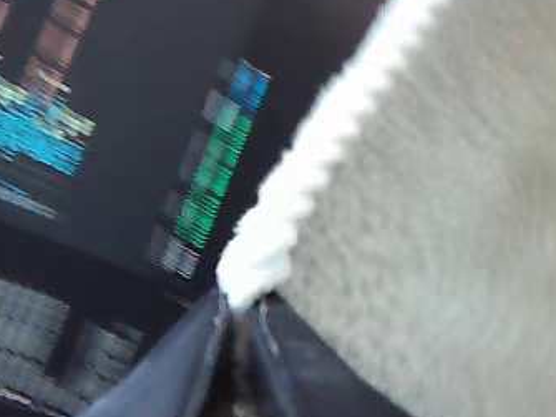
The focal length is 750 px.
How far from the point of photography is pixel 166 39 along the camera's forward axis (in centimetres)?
34.4

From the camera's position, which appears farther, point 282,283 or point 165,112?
point 165,112

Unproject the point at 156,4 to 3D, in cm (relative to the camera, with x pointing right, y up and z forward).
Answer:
(-5.6, 9.5, 34.0)

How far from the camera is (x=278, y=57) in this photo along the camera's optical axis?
0.37 metres

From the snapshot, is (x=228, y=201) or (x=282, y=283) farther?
(x=228, y=201)

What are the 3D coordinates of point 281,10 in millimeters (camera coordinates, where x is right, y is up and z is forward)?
(2, 97, 364)

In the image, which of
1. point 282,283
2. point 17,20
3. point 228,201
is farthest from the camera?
point 228,201

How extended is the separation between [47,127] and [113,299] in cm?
8.7

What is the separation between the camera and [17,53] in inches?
12.60

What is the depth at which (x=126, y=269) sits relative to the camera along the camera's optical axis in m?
0.35

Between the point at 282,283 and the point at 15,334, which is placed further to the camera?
the point at 15,334

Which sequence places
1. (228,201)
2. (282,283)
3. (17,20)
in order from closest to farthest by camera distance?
(282,283) → (17,20) → (228,201)

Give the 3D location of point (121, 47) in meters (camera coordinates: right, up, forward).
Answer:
(-0.072, 0.074, 0.337)

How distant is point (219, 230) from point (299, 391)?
10.92 inches

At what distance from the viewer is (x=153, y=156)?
35.1cm

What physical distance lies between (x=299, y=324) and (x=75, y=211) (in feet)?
0.80

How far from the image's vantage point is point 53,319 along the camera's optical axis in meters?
0.34

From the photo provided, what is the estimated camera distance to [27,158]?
32.9 cm

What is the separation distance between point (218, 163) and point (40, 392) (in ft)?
0.44

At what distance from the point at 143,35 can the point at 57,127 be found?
5.8 cm

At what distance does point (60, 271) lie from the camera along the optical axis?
342mm

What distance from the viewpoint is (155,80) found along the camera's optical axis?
0.34 metres

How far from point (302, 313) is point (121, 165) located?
0.23m
